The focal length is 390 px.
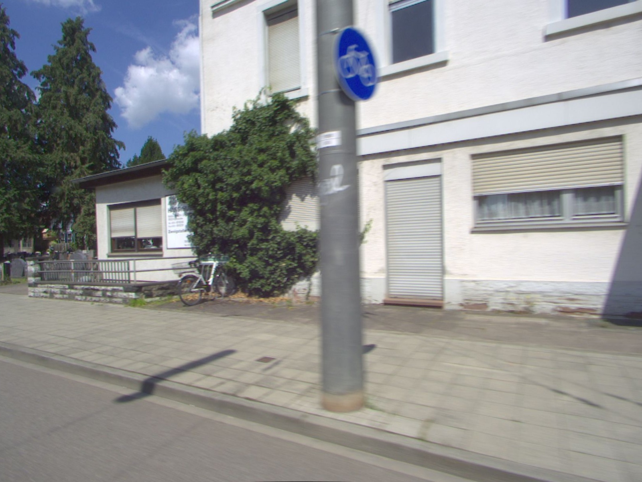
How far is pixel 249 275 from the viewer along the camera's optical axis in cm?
932

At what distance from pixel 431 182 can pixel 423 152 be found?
582 mm

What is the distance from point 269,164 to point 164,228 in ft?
13.8

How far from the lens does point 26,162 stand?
900 inches

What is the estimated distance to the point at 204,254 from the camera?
9931 millimetres

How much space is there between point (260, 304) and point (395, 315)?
303 centimetres

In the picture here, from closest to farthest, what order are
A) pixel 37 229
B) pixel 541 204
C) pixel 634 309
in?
pixel 634 309
pixel 541 204
pixel 37 229

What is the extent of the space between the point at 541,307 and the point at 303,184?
522 centimetres

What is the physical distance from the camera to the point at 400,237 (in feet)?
26.3

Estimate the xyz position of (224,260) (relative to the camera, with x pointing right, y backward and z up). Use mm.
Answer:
(-2407, -9743, -478)

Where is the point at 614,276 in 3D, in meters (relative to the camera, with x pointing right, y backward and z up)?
(4.55, -6.36, -0.54)

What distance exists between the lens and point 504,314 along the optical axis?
6948mm

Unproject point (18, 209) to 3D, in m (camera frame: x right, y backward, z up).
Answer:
(-17.41, -21.83, 1.73)

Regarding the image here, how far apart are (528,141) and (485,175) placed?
2.73 feet

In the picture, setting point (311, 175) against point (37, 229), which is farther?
point (37, 229)

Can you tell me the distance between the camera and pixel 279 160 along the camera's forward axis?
9006 mm

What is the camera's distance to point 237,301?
9005 millimetres

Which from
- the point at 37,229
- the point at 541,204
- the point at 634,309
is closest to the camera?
the point at 634,309

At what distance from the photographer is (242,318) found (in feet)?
24.1

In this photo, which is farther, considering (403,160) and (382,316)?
(403,160)

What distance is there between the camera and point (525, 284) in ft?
22.7

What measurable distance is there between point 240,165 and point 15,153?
66.3ft

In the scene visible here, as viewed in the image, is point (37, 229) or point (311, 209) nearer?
point (311, 209)
